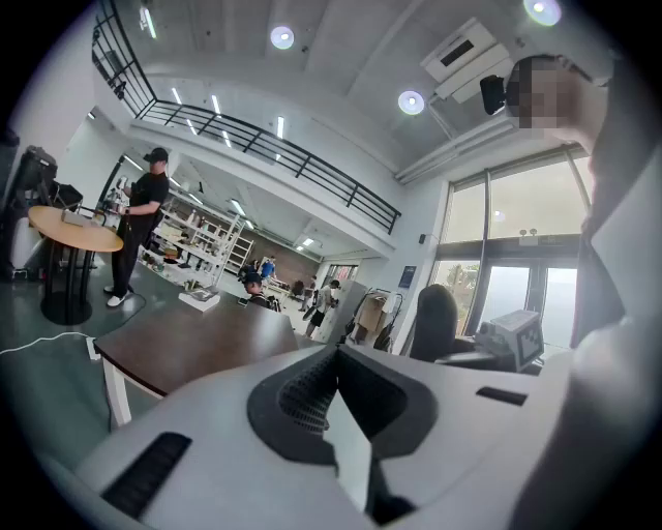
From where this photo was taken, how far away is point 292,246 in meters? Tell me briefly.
5.48 m or so.
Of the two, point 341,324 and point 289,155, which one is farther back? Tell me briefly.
My answer is point 341,324.
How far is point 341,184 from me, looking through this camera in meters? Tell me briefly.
The camera is 3.23 m from point 341,184.
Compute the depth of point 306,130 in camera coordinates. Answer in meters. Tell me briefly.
Looks like 3.02 m.
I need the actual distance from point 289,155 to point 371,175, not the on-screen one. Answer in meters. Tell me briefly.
Close to 2.00 m.
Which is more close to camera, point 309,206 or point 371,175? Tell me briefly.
point 309,206
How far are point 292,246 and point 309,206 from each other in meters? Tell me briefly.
Around 2.91 m.
